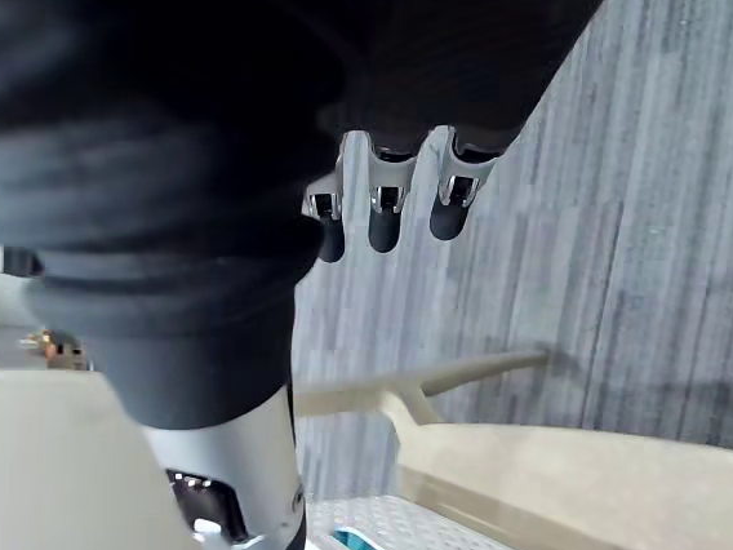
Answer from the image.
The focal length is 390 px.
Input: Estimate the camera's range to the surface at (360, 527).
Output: 256 mm.
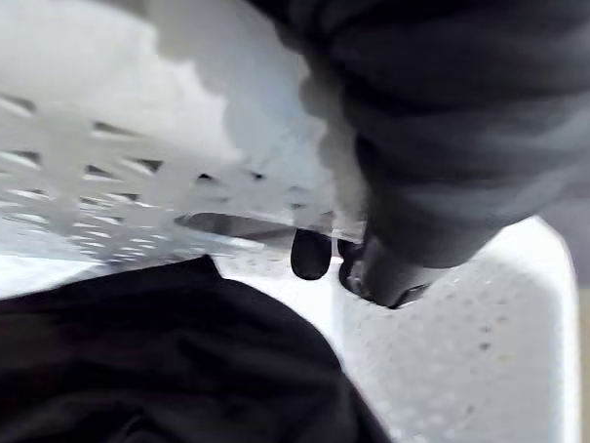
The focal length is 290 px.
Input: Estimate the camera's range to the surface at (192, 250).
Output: 142 mm.
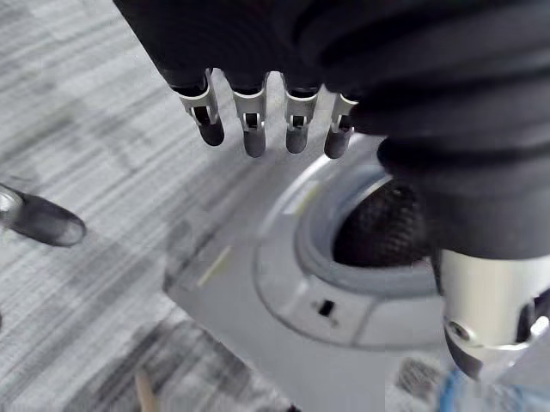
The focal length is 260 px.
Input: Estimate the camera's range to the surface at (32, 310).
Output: 447 mm.
